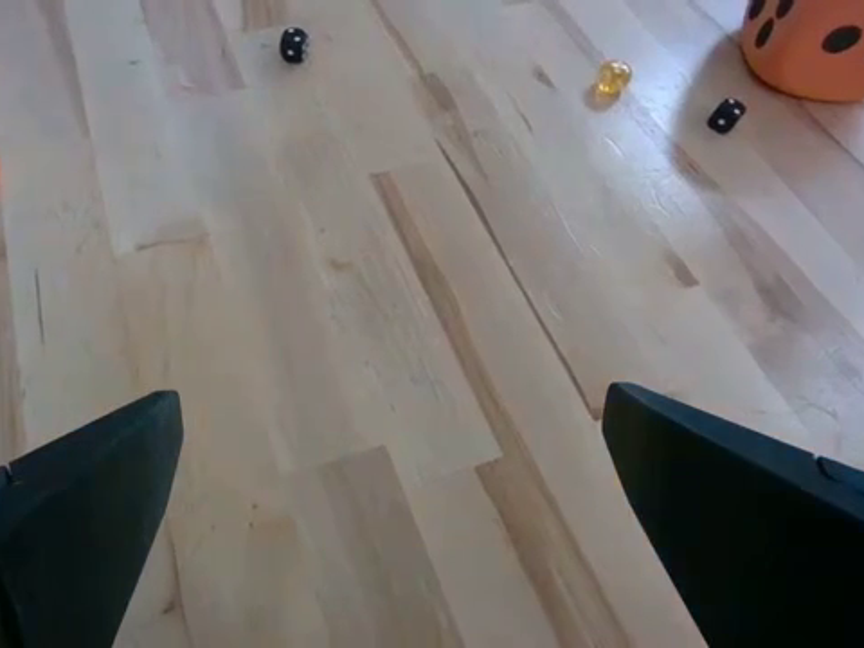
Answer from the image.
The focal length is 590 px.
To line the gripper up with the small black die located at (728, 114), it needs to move 20 cm to the right.
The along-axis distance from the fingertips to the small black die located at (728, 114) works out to 25 cm.
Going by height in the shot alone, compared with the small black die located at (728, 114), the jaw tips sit lower.
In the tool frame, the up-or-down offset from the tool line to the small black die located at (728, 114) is 5 cm up.
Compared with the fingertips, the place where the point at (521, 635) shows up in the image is lower.
